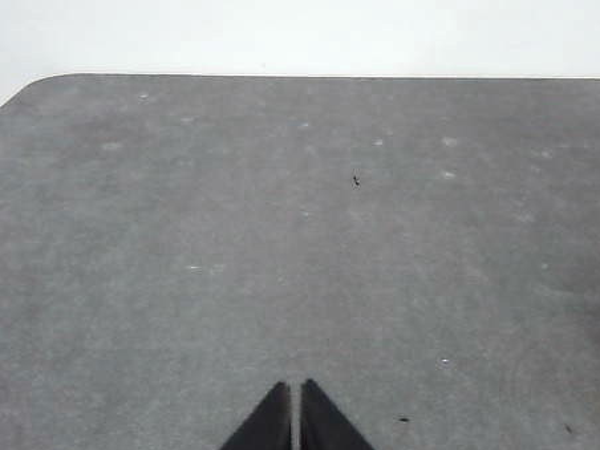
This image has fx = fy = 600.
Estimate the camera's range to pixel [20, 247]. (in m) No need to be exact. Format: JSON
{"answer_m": 0.39}
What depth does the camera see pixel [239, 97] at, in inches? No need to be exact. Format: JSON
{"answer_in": 26}
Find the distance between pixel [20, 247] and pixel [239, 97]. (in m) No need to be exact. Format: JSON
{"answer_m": 0.32}
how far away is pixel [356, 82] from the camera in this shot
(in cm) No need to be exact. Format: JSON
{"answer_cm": 70}
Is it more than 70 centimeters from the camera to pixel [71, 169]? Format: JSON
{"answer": false}
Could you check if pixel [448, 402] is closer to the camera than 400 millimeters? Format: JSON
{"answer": true}
